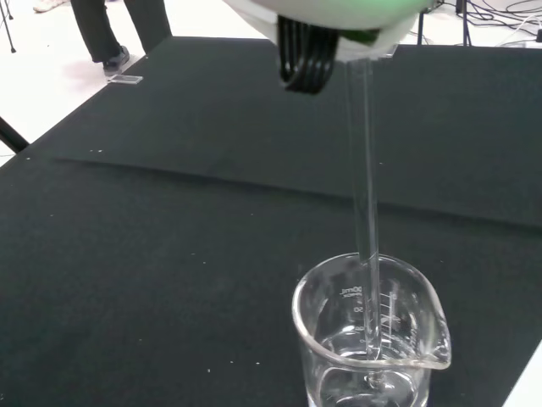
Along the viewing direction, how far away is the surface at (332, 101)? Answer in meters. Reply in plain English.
The z-distance from the camera to the surface at (332, 101) is 0.597 meters.
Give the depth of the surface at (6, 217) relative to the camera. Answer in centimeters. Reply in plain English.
In camera coordinates, the surface at (6, 217) has a depth of 48.0 centimeters.
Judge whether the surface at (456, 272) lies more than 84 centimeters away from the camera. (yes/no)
no
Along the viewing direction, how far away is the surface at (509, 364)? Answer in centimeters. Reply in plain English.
From the lens, the surface at (509, 364) is about 32.1 centimeters away.
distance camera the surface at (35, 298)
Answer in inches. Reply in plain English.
The surface at (35, 298) lies at roughly 15.7 inches from the camera.
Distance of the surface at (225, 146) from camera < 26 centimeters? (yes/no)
no
